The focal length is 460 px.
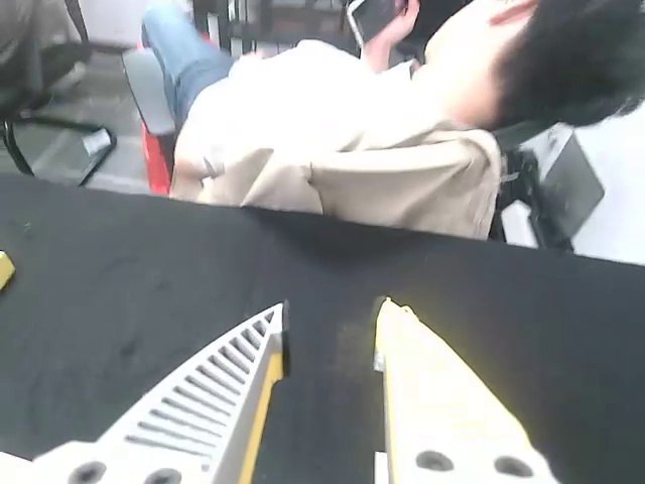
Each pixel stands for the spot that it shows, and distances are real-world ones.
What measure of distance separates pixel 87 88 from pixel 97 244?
6.767ft

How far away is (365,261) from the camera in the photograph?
0.564m

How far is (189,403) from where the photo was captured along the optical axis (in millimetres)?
88

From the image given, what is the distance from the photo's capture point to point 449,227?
26.22 inches

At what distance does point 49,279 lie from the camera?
1.716 ft

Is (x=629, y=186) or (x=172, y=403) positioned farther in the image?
(x=629, y=186)

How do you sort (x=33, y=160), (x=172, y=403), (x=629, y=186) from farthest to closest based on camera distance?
(x=33, y=160), (x=629, y=186), (x=172, y=403)

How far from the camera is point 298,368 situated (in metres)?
0.455

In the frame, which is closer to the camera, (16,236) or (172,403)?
(172,403)

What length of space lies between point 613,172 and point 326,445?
63.70 inches

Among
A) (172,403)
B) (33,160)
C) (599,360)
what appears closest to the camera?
(172,403)

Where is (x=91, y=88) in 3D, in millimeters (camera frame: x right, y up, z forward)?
(-1097, 738, 2292)

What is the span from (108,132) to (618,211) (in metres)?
2.010

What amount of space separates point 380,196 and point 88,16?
7.948 ft

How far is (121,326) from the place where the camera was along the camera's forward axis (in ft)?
1.589

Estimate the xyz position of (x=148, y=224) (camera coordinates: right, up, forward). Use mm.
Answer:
(-211, 16, 594)

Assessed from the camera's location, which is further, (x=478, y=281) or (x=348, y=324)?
(x=478, y=281)

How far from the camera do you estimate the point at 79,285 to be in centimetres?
51.9

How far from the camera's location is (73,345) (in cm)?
46.6

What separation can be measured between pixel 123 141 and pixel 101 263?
1.645 meters

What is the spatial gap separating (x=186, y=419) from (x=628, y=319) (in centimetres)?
59.4

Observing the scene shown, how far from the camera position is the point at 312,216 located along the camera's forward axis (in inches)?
24.28

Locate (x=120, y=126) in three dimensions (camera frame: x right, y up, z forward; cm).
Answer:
(-87.0, 50.0, 209.4)
